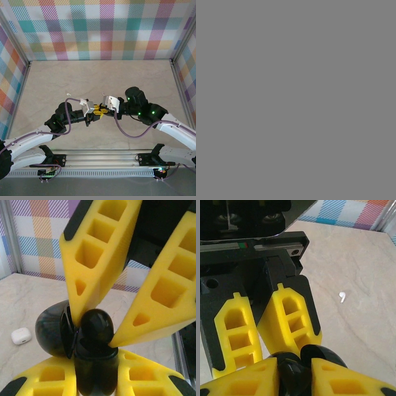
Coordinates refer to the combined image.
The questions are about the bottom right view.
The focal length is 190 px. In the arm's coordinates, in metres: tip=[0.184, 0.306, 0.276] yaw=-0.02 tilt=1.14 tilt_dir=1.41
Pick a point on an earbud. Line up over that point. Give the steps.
Earbud: at (342, 295)
Going straight down, the gripper lands at: (293, 369)
Error right in the picture ≈ 0.213 m
Error up in the picture ≈ 0.282 m
Picture right, in the arm's axes = (cos(yaw), sin(yaw)) = (cos(-0.02), sin(-0.02)) = (1.000, -0.020)
Picture up, in the arm's axes = (-sin(yaw), cos(yaw)) = (0.020, 1.000)
Move = error right × picture right + error up × picture up = 0.213 × (1.000, -0.020) + 0.282 × (0.020, 1.000) = (0.219, 0.278) m
Goal = tip + move = (0.184, 0.306) + (0.219, 0.278) = (0.403, 0.584) m
Distance to move = √(0.219² + 0.278²) = 0.354 m
Lined up before moving (within 0.02 m)? 0.354 ≥ 0.02, so no
